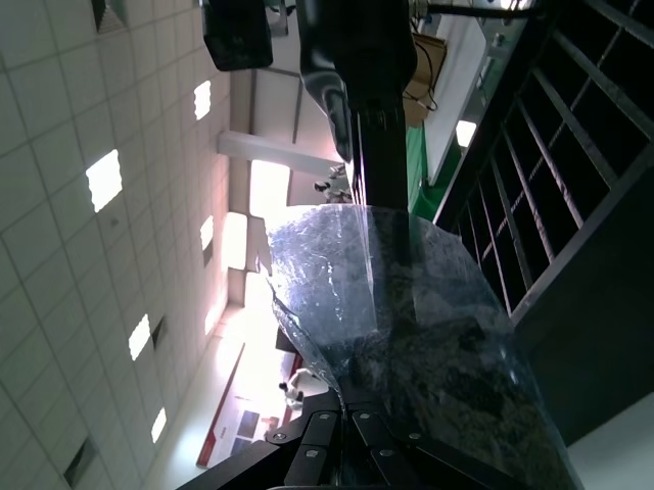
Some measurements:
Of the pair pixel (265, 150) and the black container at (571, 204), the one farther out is pixel (265, 150).
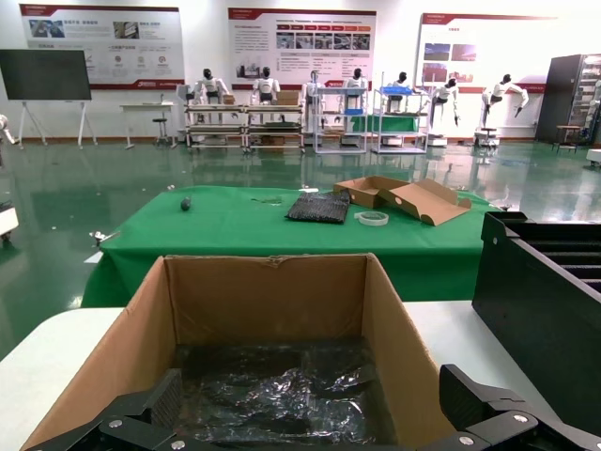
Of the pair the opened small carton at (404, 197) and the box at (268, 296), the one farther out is the opened small carton.
